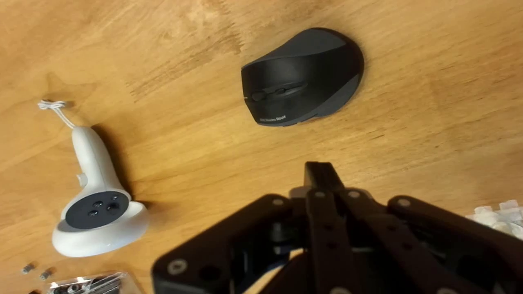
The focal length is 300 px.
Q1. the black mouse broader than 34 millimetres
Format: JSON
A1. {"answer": true}

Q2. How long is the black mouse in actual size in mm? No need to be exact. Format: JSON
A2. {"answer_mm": 103}

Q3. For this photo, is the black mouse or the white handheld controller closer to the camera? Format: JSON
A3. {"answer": "black mouse"}

